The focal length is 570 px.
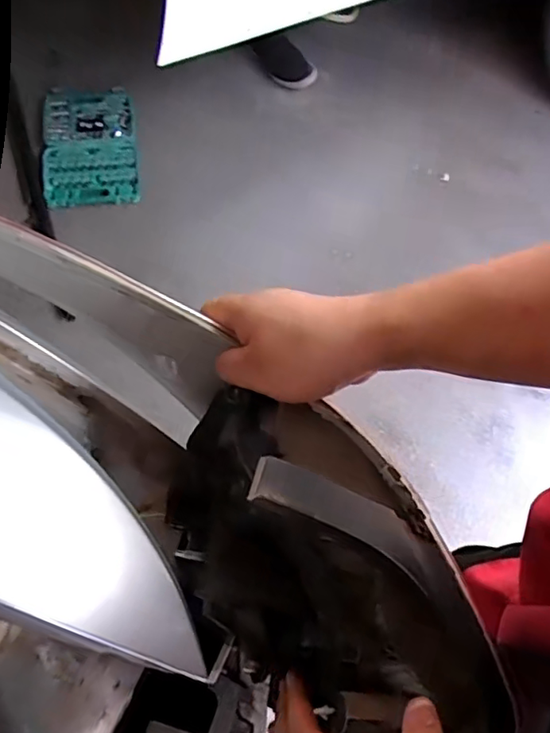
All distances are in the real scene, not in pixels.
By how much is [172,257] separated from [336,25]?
36.08 inches

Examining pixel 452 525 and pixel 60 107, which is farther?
pixel 60 107

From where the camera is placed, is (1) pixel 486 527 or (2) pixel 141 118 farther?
(2) pixel 141 118

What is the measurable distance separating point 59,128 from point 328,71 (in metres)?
0.849

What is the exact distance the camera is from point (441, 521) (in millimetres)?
1285

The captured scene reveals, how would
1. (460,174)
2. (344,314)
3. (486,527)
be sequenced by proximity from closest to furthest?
1. (344,314)
2. (486,527)
3. (460,174)

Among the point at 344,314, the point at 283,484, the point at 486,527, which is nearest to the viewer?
the point at 283,484

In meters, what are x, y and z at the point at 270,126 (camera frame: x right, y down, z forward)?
(-0.014, -0.764, 1.810)

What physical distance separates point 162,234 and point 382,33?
3.153 ft

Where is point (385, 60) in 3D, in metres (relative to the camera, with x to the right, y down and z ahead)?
(0.352, -0.971, 1.803)

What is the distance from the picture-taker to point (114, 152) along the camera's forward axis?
1629mm

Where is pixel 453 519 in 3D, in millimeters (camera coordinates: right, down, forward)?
(404, 347, 1286)

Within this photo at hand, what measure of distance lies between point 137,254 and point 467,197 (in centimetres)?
96.4

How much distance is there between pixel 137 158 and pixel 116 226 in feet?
0.976

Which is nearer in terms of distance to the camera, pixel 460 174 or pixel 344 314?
pixel 344 314

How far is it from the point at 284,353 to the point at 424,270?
51.43 inches

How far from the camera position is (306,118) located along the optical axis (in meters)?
1.824

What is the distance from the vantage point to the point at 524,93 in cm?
182.9

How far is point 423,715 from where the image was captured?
0.960ft

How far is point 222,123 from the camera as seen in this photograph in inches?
68.93

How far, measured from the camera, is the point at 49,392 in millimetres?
429

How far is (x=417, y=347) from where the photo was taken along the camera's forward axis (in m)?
0.329

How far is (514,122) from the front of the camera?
5.865 ft
